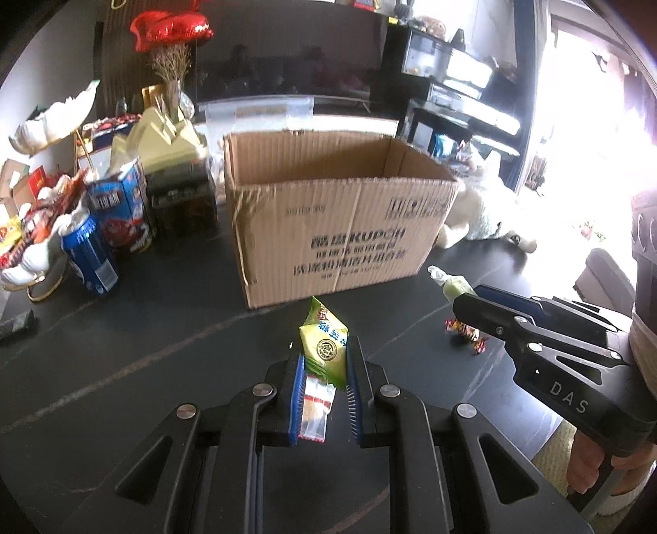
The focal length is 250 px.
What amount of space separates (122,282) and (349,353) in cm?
34.1

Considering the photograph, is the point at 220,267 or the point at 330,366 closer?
the point at 330,366

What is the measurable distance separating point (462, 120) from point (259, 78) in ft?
4.565

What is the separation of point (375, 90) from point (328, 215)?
1.770 m

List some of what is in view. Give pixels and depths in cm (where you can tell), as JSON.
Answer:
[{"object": "green snack packet", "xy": [324, 348], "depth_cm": 10.9}, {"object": "blue can", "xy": [88, 254]}]

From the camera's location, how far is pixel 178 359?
0.726 ft

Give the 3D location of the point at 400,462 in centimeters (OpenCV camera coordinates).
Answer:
(1.8, 4.3, 4.5)

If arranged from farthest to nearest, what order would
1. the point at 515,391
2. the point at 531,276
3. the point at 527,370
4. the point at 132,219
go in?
1. the point at 531,276
2. the point at 132,219
3. the point at 515,391
4. the point at 527,370

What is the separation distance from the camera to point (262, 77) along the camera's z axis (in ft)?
3.699

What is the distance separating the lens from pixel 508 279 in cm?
36.9

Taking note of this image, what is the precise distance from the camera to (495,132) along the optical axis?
1.407 meters

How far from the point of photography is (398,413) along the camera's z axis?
0.064m

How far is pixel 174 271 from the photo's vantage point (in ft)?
0.978

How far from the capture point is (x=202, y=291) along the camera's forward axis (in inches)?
11.19

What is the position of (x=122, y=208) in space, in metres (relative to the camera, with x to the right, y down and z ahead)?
(-0.274, -0.096, 0.250)

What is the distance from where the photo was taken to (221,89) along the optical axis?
109.4 centimetres

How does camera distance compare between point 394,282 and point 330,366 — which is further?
point 394,282

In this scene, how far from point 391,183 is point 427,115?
199.2 centimetres
